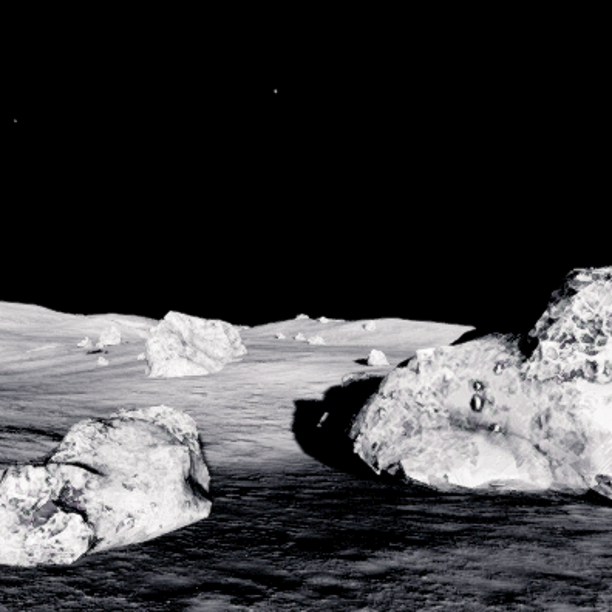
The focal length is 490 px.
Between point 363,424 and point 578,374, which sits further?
point 363,424

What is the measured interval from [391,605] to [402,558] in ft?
8.03

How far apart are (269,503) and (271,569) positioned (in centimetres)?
600

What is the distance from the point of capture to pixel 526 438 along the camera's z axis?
1479 cm

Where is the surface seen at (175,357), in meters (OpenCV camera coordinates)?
(-14.96, 6.24, 55.31)

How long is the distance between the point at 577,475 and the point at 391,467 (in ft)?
18.3

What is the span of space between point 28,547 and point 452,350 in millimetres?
14436

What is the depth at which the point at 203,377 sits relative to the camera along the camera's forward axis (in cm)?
5229

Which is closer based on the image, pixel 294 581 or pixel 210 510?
pixel 294 581

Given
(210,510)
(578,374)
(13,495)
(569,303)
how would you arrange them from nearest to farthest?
(13,495) → (210,510) → (578,374) → (569,303)

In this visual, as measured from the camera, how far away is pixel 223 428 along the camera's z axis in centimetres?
3334

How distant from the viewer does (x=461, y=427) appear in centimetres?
1650

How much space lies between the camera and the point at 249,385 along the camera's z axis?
48155 mm

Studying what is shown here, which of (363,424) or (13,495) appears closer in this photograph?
(13,495)

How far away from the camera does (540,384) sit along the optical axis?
14.8 m

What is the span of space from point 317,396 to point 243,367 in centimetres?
1550

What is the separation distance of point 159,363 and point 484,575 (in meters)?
49.6

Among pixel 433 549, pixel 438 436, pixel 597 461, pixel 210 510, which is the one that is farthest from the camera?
pixel 438 436

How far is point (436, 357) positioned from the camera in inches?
708

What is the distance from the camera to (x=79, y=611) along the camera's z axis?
6.60 m

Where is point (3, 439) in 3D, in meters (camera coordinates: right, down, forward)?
(-15.17, 6.79, 23.41)

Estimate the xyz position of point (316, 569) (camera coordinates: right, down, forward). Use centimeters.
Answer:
(19, 515, 903)

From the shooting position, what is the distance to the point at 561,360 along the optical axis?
14.5m
